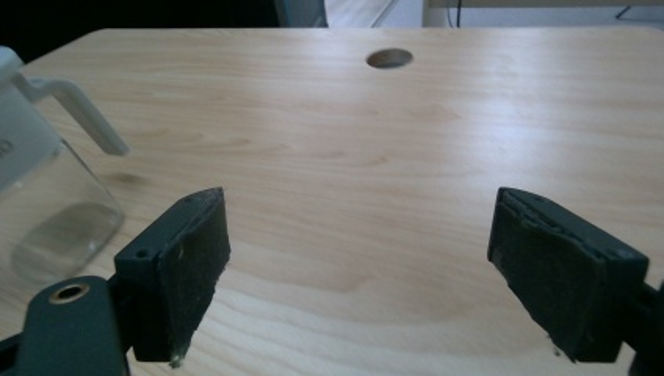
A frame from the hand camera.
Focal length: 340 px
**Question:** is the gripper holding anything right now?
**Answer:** no, the gripper is open with nothing between its fingers.

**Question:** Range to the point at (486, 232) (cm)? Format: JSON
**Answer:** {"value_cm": 19.4}

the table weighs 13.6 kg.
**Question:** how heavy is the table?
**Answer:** 13.6 kg

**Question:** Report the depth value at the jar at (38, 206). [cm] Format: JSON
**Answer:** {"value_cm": 19.5}

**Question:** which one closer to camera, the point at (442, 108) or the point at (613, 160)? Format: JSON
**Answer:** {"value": "point at (613, 160)"}

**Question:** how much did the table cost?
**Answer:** i can't tell the table's price from a photo.

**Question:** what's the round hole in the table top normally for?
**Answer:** it's normally used for passing cables through the desk.

